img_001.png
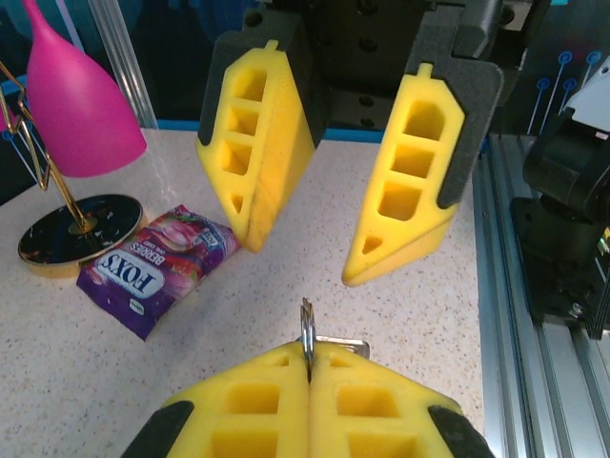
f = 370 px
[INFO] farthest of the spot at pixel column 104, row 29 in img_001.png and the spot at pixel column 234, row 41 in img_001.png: The spot at pixel column 104, row 29 in img_001.png
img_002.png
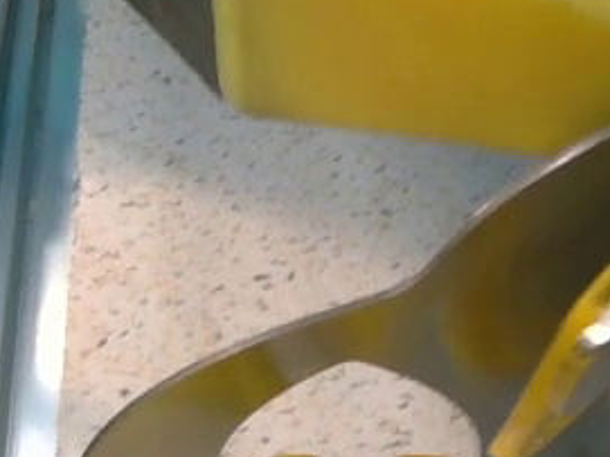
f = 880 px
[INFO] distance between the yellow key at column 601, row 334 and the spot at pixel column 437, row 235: 25.5 cm
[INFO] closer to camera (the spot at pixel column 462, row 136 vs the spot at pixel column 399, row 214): The spot at pixel column 462, row 136
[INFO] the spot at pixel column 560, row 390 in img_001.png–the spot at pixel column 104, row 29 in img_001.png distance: 90.0 cm
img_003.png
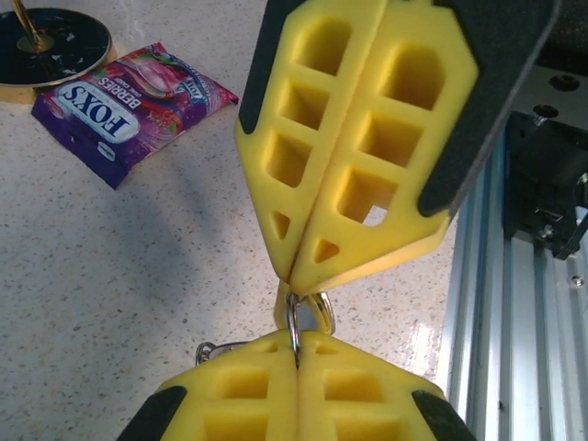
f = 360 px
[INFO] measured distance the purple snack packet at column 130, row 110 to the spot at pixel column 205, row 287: 18.7 cm
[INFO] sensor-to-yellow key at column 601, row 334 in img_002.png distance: 7.2 cm
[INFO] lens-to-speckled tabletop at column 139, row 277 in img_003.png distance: 27.8 cm
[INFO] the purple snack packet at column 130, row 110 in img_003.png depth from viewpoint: 33.6 cm
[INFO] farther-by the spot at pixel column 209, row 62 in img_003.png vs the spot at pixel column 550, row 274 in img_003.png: 11.5 cm
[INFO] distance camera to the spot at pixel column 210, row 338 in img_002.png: 30.2 cm
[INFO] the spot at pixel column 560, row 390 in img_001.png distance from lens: 29.1 cm
